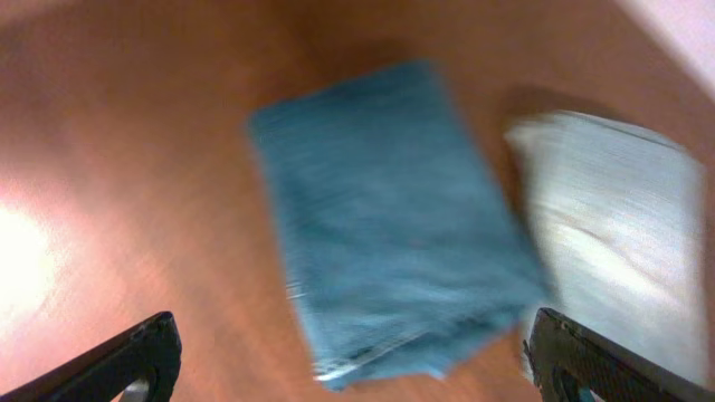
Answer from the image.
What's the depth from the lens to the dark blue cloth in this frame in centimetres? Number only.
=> 26.1
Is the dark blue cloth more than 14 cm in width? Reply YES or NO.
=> YES
